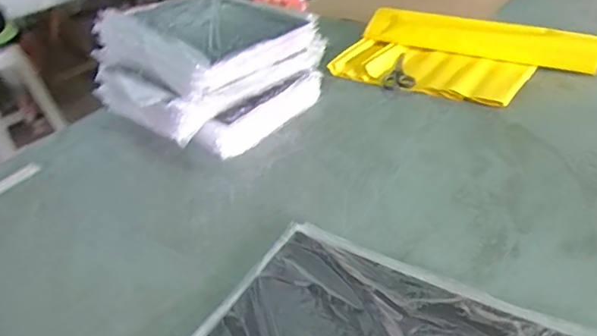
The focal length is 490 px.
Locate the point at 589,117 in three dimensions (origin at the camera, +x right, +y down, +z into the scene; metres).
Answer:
(0.586, -0.102, 0.952)

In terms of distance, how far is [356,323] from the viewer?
2.011 ft

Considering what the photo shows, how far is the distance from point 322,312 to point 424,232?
0.729 ft

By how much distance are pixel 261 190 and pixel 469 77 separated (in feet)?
1.93

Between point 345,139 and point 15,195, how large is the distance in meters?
0.62

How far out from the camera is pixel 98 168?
0.98 metres

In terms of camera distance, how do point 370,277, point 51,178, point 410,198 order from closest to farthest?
point 370,277
point 410,198
point 51,178

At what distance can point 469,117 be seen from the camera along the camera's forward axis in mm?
1009

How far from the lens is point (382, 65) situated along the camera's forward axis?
1.21 metres

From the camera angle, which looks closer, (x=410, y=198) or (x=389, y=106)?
(x=410, y=198)

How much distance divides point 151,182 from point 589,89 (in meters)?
0.95

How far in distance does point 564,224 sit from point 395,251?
0.26 metres

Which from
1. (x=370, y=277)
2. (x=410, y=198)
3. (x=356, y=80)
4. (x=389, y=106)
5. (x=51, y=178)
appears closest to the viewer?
(x=370, y=277)

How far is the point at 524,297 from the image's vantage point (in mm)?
635

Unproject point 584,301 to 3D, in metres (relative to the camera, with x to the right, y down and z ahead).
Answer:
(0.373, 0.174, 0.617)

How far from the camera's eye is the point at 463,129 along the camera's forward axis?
970 mm

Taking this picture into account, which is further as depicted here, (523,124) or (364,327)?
(523,124)

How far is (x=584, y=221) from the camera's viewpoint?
0.73m

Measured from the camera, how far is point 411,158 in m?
0.90

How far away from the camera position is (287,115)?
1.06m

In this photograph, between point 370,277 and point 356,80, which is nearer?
point 370,277

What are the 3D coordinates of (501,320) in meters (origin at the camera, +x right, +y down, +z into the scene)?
(0.253, 0.190, 0.597)

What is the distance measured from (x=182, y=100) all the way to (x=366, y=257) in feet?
1.50
